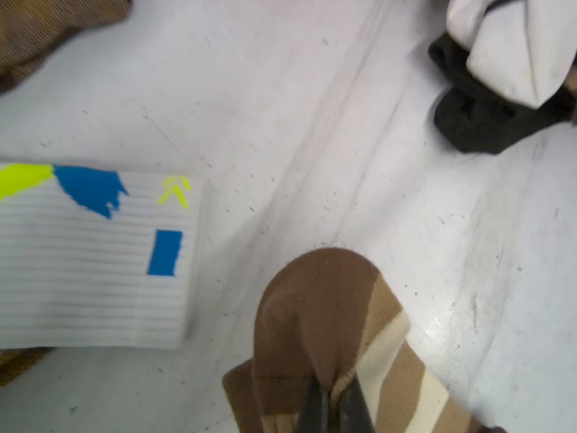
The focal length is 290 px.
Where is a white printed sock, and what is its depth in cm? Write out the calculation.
Pixel: (35, 262)
Endpoints: (51, 346), (53, 164)
Apparent size = √((53 − 51)² + (346 − 164)²) = 182 px
Physical size ≈ 8.2 cm
Distance from the camera = focal length × physical size / apparent size = 290 × 8.2 / 182 = 13.1 cm
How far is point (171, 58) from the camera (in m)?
0.173
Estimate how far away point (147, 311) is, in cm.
14.3
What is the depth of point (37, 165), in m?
0.157
